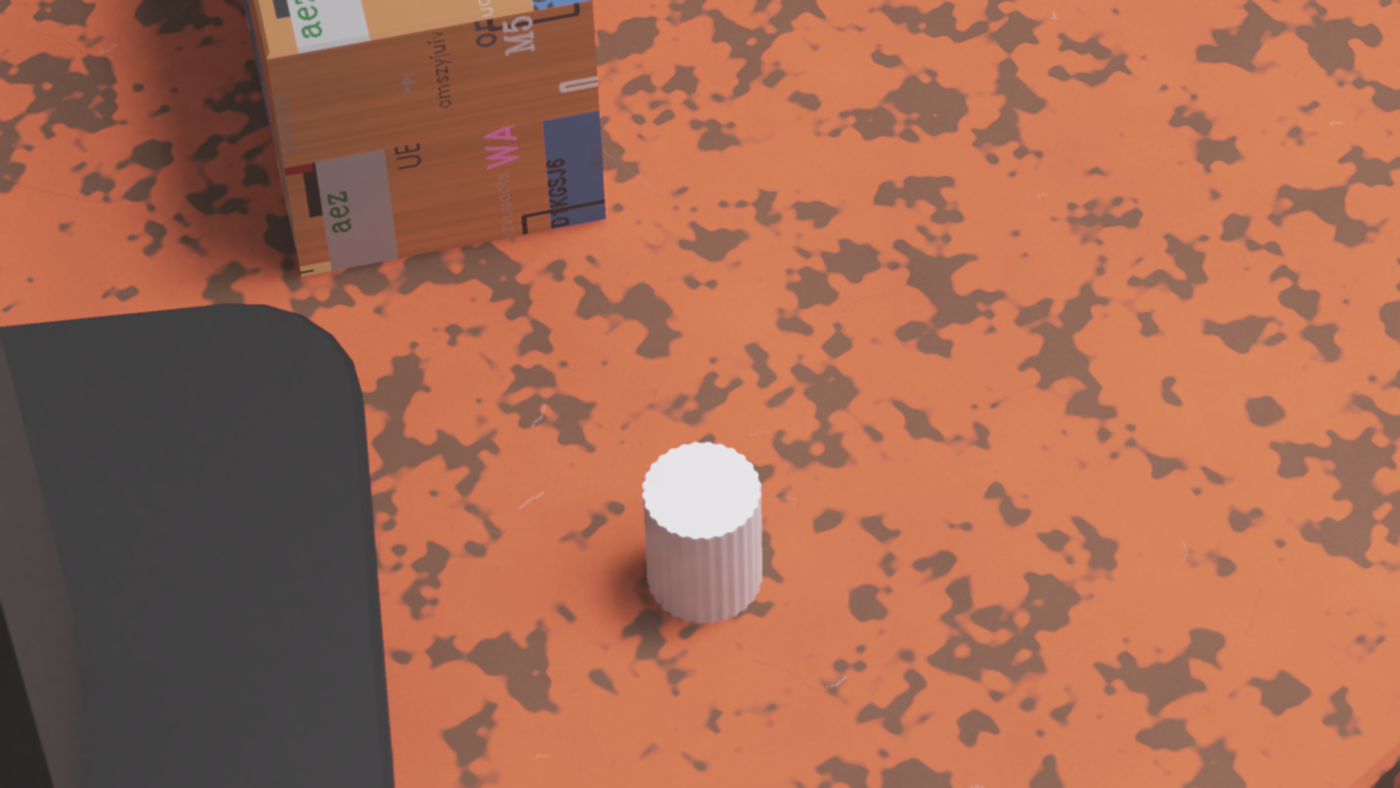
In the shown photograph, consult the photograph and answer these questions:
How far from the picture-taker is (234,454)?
2.530ft

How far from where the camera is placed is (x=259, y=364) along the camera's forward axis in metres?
0.784

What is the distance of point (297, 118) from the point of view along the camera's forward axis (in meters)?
0.771

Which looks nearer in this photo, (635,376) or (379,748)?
(379,748)

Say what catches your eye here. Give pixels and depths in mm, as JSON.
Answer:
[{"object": "cap", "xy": [703, 532], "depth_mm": 736}]

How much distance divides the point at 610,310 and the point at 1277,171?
139 millimetres

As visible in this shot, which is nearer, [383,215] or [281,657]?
[281,657]

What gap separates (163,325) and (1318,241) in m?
0.230

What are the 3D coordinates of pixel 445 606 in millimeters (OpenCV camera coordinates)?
(-48, 40, 761)

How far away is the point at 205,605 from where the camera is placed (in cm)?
75.1

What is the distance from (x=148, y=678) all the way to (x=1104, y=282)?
0.206 meters

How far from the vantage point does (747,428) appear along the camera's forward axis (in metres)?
0.785

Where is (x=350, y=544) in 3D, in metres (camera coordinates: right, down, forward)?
(-0.066, 0.028, 0.758)

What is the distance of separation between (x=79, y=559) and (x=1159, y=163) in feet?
0.765

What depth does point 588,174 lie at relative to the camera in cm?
80.3

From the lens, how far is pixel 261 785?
0.727 m

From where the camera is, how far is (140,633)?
0.747 meters
